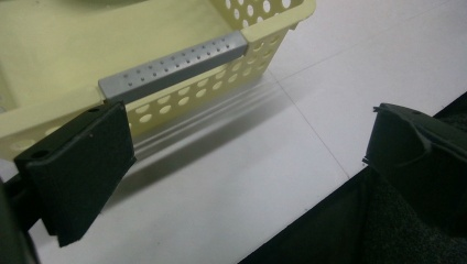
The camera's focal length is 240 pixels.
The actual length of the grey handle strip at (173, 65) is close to 3.0 inches.
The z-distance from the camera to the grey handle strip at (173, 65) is 4.5 inches.
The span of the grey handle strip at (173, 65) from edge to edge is 0.5 inches.
